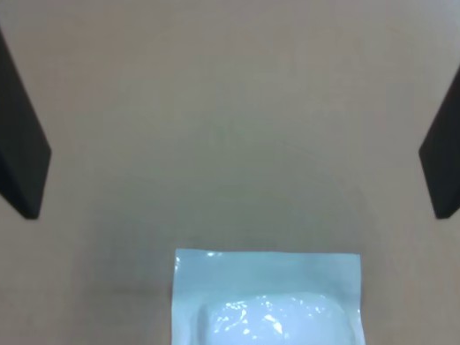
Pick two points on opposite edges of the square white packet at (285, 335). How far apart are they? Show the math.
True size ~ 7.1 cm
Opposite edges: (172, 335), (363, 335)
Size in the image = 363 - 172 = 191 px
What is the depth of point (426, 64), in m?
0.302
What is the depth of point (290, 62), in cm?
29.7
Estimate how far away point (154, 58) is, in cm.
29.2
